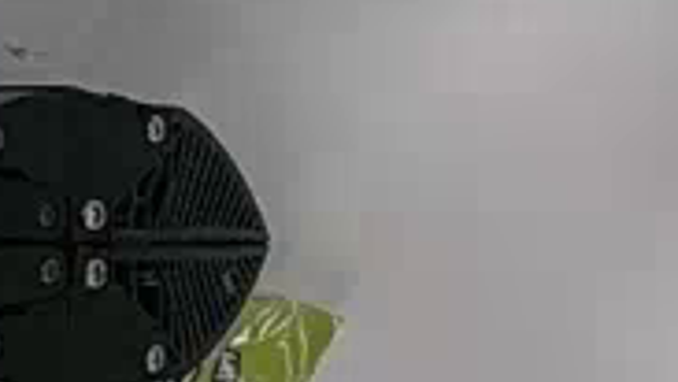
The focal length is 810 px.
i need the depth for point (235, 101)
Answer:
233 millimeters
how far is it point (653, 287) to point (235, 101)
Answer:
235 millimeters
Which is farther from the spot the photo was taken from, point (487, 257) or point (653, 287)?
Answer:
Point (653, 287)
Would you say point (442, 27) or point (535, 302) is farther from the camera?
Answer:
Point (535, 302)
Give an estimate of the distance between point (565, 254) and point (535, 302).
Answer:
24 millimeters
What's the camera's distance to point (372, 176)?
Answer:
265 millimeters
